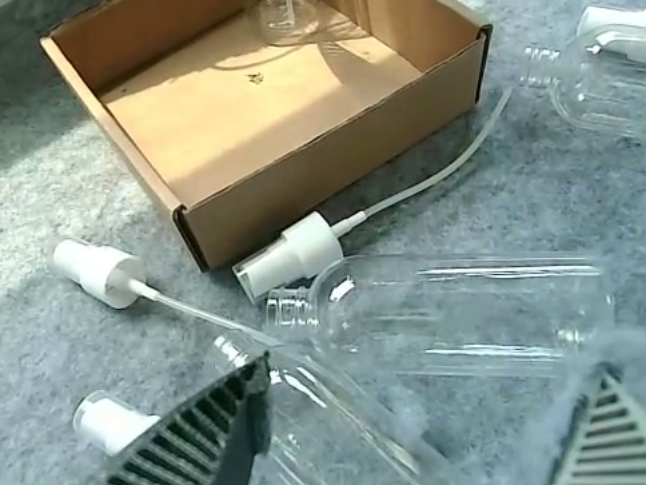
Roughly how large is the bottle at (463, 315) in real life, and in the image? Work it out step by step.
Physical span ≈ 12.8 cm
Endpoints: (266, 315), (611, 315)
Span in pixels = 611 − 266 = 345 px
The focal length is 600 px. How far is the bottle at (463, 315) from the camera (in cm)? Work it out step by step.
Distance = focal length × physical span / span in pixels = 600 × 12.8 / 345 = 22.3 cm
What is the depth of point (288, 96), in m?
0.306
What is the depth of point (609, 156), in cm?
25.5
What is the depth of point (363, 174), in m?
0.267
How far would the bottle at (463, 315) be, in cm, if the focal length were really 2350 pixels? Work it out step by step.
Distance = focal length × physical span / span in pixels = 2350 × 12.8 / 345 = 87.2 cm
